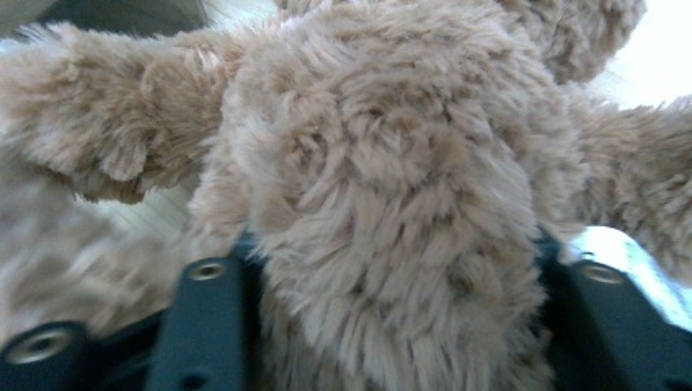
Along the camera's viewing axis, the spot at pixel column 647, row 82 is 17.5 cm out.
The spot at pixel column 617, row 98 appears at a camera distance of 17.3 cm.
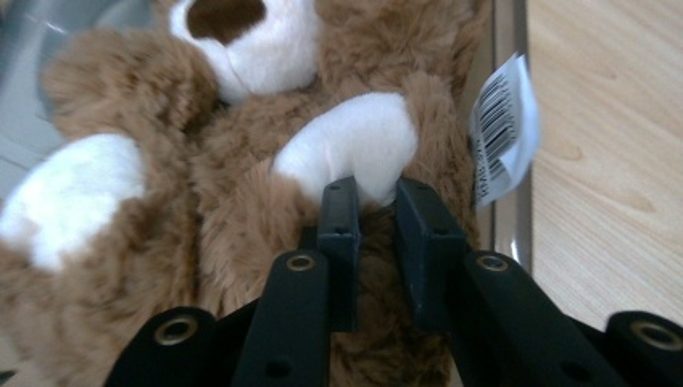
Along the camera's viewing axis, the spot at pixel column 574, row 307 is 20.3 cm out.
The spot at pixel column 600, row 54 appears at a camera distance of 24.1 cm.
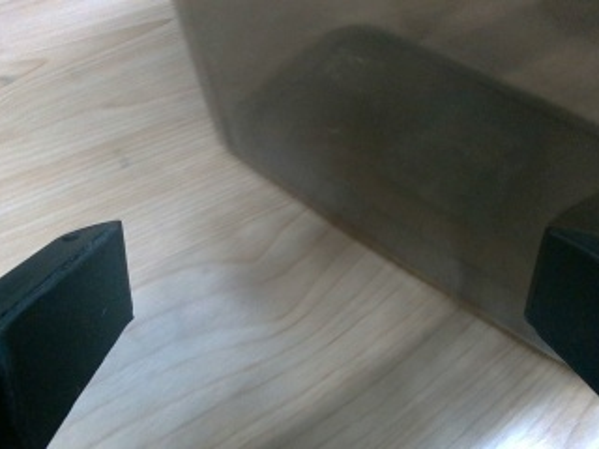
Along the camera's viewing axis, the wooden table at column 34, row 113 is 19.3 cm out.
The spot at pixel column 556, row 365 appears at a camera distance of 14.0 cm.
